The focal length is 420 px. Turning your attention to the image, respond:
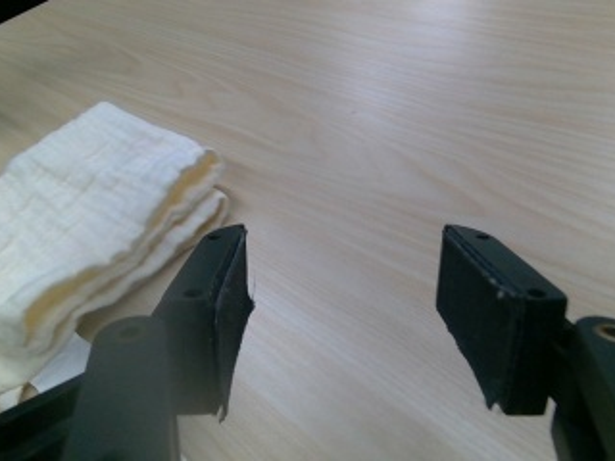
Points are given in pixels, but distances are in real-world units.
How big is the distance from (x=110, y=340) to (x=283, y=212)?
16.6cm

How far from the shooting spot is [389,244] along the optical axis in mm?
201

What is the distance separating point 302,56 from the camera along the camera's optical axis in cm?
33.2

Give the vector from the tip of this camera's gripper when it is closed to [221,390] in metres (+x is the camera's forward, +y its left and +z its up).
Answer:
(-0.038, 0.024, -0.022)

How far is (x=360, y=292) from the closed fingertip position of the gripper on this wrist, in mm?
79

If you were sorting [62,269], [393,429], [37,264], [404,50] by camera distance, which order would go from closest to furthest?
[393,429] < [62,269] < [37,264] < [404,50]

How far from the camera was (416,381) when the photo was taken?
0.521ft

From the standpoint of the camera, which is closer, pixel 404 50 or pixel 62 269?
pixel 62 269

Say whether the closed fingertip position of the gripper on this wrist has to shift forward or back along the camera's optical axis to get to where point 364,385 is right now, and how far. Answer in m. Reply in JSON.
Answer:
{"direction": "forward", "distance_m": 0.049}

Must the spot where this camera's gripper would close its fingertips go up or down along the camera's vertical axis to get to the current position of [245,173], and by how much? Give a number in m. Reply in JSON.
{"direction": "up", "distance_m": 0.041}

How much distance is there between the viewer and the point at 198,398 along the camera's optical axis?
7.4 cm

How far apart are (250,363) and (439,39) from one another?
0.275 metres

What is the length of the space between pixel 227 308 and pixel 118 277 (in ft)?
0.474

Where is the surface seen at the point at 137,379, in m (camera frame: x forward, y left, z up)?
(0.057, 0.023, -0.020)

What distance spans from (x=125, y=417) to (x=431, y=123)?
0.792 feet

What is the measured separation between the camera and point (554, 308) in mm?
69

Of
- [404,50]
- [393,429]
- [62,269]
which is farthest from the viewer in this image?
[404,50]

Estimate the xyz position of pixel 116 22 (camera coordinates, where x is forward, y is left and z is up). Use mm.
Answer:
(450, 208, 227)

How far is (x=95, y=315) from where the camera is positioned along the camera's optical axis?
202 mm

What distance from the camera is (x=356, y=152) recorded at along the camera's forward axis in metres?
0.248

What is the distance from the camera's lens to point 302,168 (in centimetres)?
24.8

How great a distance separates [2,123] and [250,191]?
0.833ft

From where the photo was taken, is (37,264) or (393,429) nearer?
(393,429)

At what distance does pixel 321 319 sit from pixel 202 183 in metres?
0.097

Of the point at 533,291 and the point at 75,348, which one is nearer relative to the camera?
the point at 533,291

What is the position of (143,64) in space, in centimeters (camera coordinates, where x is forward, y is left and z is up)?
(37.1, 14.7, 14.8)

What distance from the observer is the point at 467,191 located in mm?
215
